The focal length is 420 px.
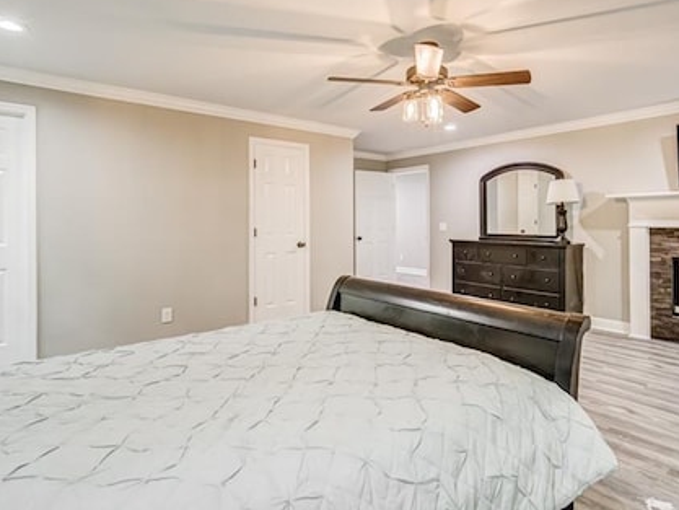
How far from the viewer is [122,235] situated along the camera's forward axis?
389 cm

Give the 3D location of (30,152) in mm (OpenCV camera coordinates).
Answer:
(-2436, -838, 3475)

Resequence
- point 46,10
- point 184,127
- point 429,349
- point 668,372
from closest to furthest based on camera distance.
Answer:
point 429,349 < point 46,10 < point 668,372 < point 184,127

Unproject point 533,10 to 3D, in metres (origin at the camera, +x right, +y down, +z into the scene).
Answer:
(1.09, -1.37, 2.12)

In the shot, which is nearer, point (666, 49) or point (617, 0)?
point (617, 0)

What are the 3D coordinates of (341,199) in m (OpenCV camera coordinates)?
(0.05, -0.73, 5.29)

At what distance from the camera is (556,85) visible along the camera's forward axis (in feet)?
11.0

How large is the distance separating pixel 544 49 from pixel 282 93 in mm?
2265

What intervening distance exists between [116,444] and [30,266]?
297 centimetres

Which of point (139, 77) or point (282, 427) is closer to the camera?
point (282, 427)

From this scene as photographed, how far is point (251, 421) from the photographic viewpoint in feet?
4.32

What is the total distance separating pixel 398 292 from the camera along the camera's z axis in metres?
2.46

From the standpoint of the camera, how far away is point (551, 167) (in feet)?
16.1

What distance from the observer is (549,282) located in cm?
457

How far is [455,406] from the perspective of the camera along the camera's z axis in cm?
140

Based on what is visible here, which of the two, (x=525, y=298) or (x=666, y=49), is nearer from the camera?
(x=666, y=49)

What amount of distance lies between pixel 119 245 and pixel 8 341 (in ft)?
3.37

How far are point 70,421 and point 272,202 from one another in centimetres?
354

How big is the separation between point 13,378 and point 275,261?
315 cm

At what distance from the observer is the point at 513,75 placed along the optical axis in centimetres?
227

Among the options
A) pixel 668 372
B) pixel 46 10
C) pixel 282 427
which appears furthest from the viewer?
pixel 668 372

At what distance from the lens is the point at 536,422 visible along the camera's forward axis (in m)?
1.49

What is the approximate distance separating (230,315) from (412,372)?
3.20m
